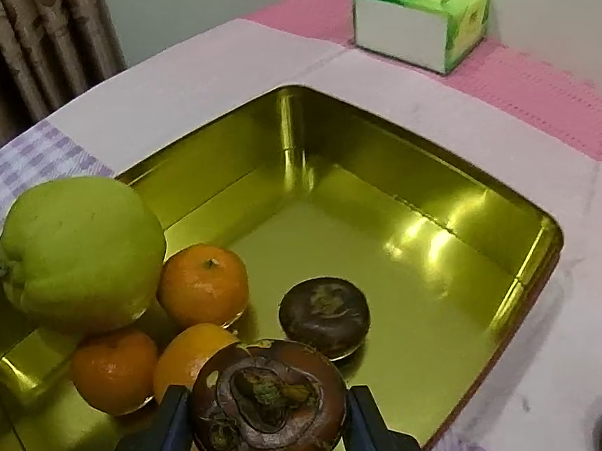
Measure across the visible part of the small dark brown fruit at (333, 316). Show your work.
Actual size ≈ 3.7 cm
Endpoints: (286, 293), (366, 333)
Apparent size = √((366 − 286)² + (333 − 293)²) = 89 px
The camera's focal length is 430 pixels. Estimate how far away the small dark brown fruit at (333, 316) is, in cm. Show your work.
Depth = focal length × actual size / apparent size = 430 × 3.7 / 89 = 17.9 cm
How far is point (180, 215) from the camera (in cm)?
24.0
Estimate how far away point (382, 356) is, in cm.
18.3
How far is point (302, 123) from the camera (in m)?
0.248
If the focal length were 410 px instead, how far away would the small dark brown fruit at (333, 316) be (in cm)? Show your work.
Depth = focal length × actual size / apparent size = 410 × 3.7 / 89 = 17.0 cm
